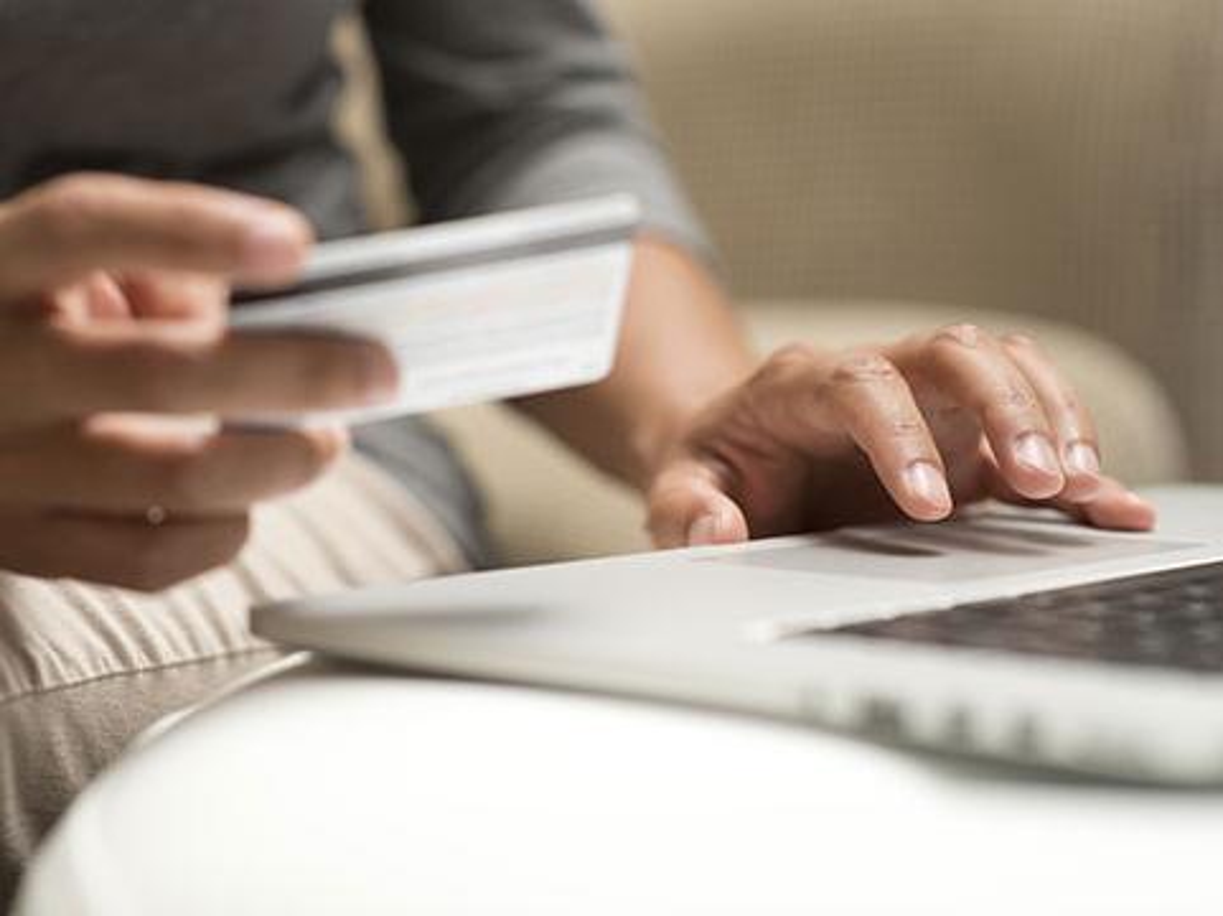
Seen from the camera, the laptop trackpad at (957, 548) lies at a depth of 0.666m.
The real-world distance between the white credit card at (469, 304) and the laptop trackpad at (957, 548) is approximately 0.132m.
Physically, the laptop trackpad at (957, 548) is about 0.095m in length.
